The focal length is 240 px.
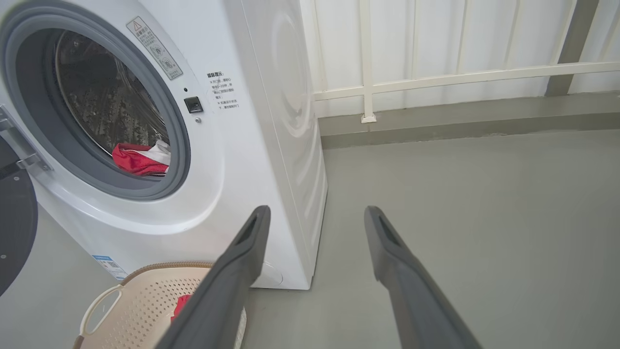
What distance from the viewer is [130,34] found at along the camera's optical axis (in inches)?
11.46

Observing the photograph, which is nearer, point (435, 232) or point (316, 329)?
point (316, 329)

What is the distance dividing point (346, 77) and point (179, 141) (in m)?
0.83

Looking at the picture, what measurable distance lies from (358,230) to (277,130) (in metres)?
0.41

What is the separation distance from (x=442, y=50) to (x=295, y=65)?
2.472 ft

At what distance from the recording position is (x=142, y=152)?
504 mm

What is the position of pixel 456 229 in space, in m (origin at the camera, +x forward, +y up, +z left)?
(0.595, -0.143, -0.379)

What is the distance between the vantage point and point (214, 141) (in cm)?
35.8

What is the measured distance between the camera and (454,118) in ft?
3.18

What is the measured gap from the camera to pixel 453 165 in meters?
0.81

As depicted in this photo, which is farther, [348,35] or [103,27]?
[348,35]

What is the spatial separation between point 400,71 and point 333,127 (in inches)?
14.34

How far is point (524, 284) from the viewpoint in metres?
0.45

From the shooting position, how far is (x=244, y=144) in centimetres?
33.2

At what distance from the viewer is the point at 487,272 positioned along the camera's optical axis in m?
0.49

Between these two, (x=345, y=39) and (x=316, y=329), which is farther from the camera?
(x=345, y=39)

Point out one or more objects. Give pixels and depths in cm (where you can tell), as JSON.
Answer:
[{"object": "low rail", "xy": [460, 77], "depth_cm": 92.7}, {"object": "basket", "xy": [140, 301], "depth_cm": 52.0}, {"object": "open door", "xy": [14, 228]}]

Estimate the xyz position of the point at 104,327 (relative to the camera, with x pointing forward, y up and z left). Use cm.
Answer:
(44.6, -30.3, 39.8)
